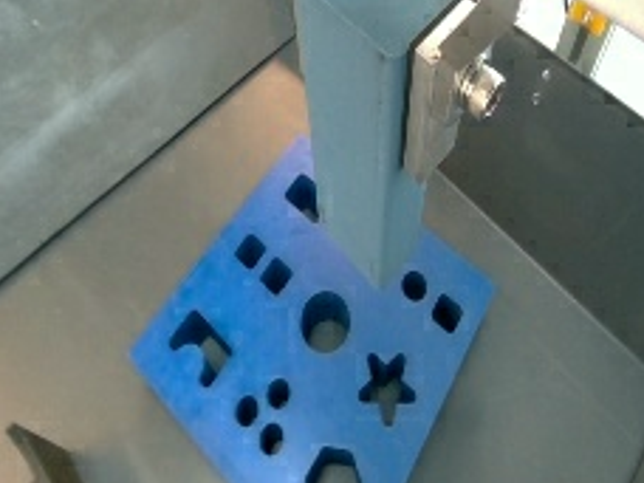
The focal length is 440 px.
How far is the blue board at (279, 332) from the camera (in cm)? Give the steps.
Actual size ≈ 22.3 cm
Edge pixels: (194, 269), (423, 440)
Apparent size = √((423 − 194)² + (440 − 269)²) = 286 px
Distance = focal length × actual size / apparent size = 440 × 22.3 / 286 = 34.3 cm
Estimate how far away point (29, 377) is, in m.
0.41
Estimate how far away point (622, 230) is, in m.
0.37
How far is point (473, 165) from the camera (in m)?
0.47
